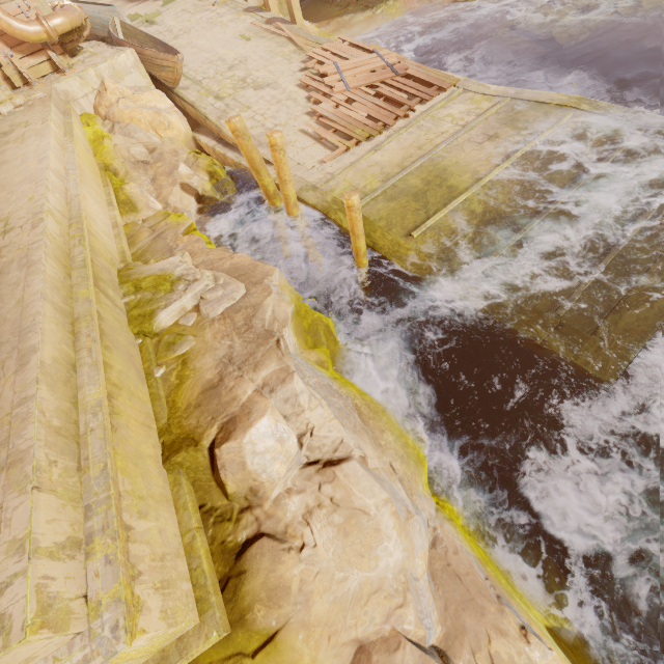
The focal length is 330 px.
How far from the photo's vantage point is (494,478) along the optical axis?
474 centimetres

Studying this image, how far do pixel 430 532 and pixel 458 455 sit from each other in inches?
70.9

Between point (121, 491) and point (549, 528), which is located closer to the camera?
point (121, 491)

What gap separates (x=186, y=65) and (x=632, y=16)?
16273mm

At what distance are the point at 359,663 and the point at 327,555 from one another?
2.48 feet

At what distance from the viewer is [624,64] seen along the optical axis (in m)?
10.7

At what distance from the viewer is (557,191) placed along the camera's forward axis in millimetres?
7012

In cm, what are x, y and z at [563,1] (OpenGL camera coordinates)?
(944, 1345, -1352)

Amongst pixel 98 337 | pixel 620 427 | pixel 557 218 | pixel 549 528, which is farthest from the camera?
pixel 557 218

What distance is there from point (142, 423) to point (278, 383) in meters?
1.51

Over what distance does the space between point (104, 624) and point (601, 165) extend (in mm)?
10248

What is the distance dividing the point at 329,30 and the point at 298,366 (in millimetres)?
19590

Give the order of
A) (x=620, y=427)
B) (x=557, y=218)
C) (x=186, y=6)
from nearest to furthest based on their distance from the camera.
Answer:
(x=620, y=427) < (x=557, y=218) < (x=186, y=6)

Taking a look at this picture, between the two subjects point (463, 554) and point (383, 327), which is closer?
point (463, 554)

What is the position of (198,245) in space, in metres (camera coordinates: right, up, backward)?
(-2.60, 1.69, -6.47)

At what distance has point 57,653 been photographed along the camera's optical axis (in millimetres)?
1967

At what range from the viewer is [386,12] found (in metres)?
16.6

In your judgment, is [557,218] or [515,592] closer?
[515,592]

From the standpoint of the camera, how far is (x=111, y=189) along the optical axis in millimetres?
8203

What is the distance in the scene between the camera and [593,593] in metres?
4.04

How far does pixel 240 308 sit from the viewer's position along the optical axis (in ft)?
16.2

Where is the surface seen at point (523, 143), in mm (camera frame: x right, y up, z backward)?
(4689, 4613, -8133)

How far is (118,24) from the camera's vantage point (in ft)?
43.2
